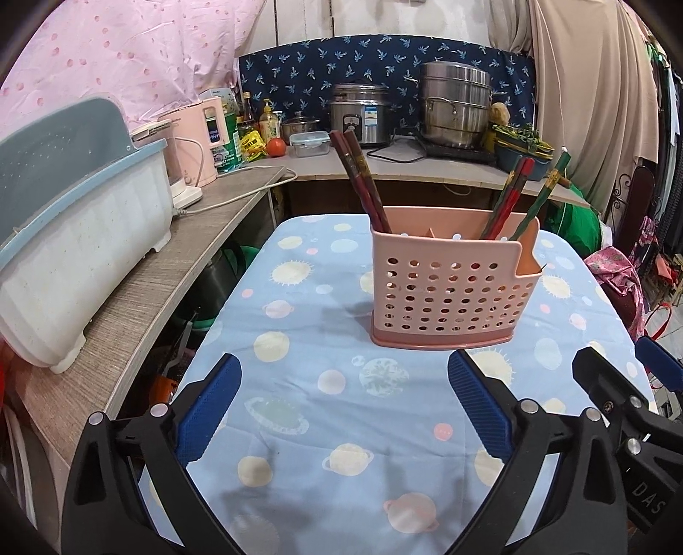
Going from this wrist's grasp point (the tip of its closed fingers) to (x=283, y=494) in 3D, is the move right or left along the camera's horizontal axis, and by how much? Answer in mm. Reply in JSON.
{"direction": "left", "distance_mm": 53}

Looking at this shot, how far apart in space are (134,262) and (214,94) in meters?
0.950

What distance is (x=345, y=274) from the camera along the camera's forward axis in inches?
15.85

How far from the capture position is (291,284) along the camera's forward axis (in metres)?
0.392

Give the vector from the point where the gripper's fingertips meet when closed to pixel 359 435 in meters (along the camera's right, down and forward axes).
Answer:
(0.017, 0.116, 0.086)

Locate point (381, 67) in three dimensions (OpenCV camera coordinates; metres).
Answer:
(0.174, -0.936, 0.888)

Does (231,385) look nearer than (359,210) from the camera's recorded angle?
Yes

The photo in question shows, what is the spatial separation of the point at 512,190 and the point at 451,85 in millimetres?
729

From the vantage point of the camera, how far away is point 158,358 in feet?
1.594

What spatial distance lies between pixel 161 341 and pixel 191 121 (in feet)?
1.883

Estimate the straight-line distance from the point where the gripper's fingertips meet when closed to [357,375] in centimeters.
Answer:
15.7

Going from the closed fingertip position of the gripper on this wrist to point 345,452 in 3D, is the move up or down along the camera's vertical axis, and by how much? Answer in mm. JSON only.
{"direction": "down", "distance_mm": 128}

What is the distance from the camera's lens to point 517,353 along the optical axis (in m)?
0.261

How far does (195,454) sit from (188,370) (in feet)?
0.884

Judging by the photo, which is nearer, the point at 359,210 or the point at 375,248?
the point at 375,248

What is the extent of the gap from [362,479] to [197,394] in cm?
18.8

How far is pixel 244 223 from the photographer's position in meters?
0.761

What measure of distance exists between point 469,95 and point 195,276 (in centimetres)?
94.2

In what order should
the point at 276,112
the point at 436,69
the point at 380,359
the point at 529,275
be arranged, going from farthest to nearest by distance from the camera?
the point at 276,112
the point at 436,69
the point at 380,359
the point at 529,275

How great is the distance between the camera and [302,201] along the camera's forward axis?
0.871 meters

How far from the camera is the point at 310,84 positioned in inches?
38.83

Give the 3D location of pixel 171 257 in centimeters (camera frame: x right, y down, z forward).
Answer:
(-27.5, -3.1, 35.7)

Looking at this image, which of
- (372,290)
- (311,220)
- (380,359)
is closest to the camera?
(380,359)

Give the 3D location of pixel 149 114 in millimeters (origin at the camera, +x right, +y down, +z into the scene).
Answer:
(-583, -491, 514)

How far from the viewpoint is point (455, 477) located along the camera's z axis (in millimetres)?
170

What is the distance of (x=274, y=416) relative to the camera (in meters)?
0.235

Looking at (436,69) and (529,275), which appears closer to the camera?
(529,275)
